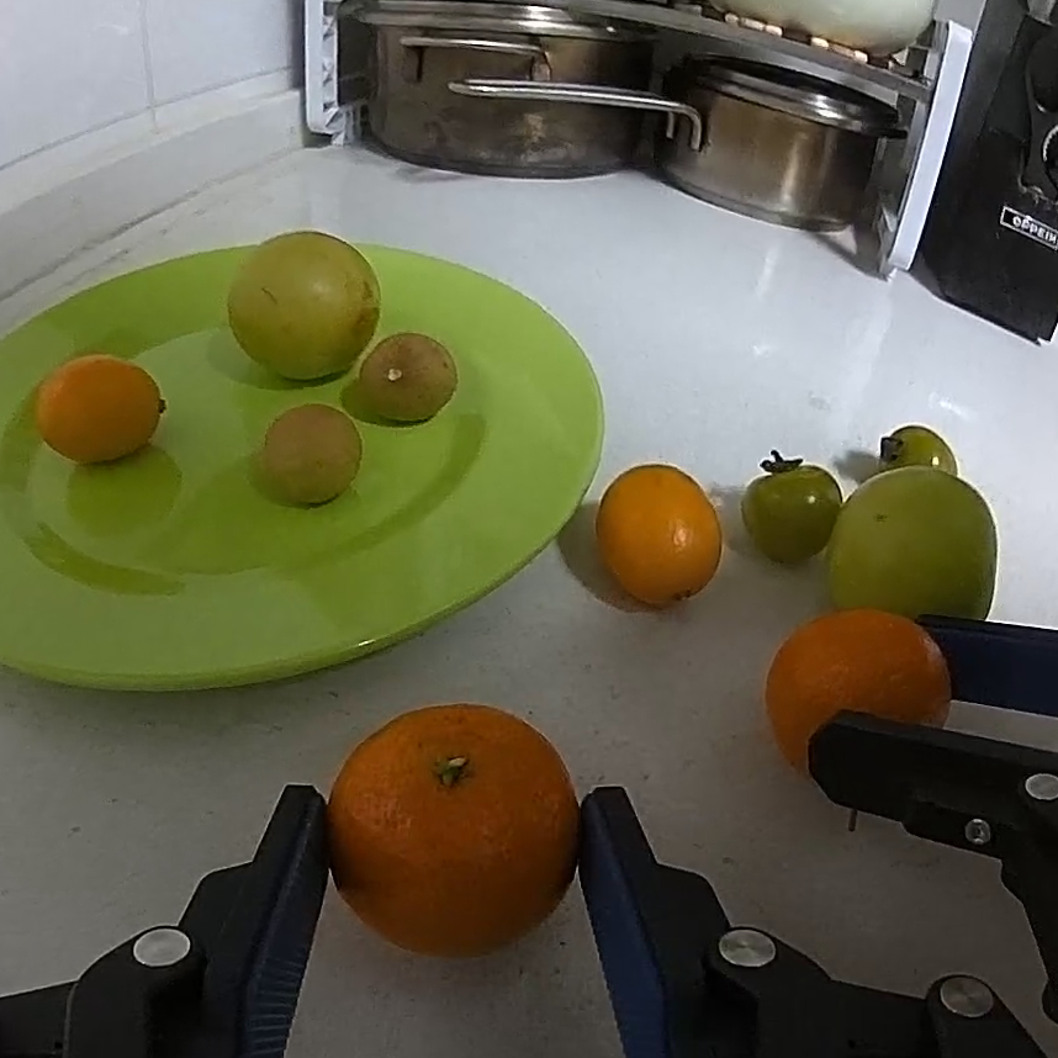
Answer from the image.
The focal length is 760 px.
dist the green plate seen at (167, 628) to the large orange seen at (453, 831) (m): 0.088
the large orange est. width (m): 0.038
depth order the large orange vs the green plate - farther: green plate
measured depth of the yellow-green fruit (m): 0.214
